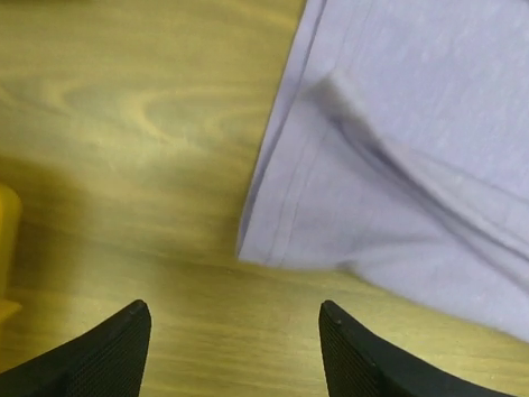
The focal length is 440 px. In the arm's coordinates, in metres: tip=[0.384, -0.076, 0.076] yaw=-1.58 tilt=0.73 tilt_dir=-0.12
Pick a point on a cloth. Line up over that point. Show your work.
Cloth: pixel (433, 153)
Where the gripper would land: (224, 275)
Error right in the picture ≈ 0.099 m
Error up in the picture ≈ 0.059 m
Picture right, in the arm's axes = (cos(yaw), sin(yaw)) = (cos(-1.58), sin(-1.58)) = (-0.009, -1.000)
Picture up, in the arm's axes = (-sin(yaw), cos(yaw)) = (1.000, -0.009)
Move = error right * picture right + error up * picture up = 0.099 * (-0.009, -1.000) + 0.059 * (1.000, -0.009) = (0.058, -0.100) m
Goal = tip + move = (0.384, -0.076) + (0.058, -0.100) = (0.442, -0.176) m
Distance to move = sqrt(0.058^2 + (-0.100)^2) = 0.116 m
Lined up already (within 0.02 m)? 0.116 >= 0.02, so no
